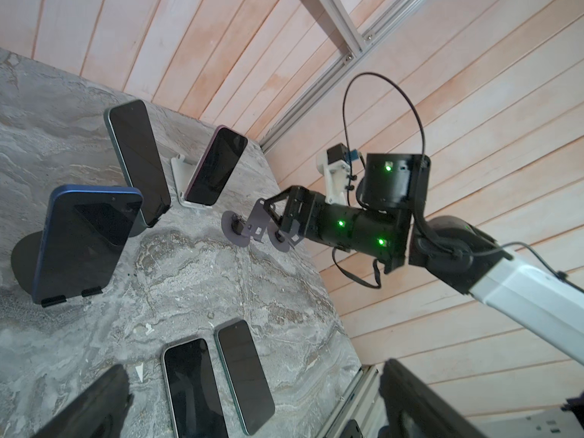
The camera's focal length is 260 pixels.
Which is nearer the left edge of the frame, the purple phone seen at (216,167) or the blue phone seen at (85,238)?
the blue phone

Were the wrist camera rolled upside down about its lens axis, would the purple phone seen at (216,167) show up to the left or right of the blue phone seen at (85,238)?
left

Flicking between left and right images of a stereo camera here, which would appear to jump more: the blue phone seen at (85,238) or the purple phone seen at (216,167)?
the blue phone

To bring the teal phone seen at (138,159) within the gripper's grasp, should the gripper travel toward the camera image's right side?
no

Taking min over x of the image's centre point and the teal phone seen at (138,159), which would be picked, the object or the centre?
the object

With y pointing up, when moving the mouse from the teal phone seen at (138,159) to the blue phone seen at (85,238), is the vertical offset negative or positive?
negative

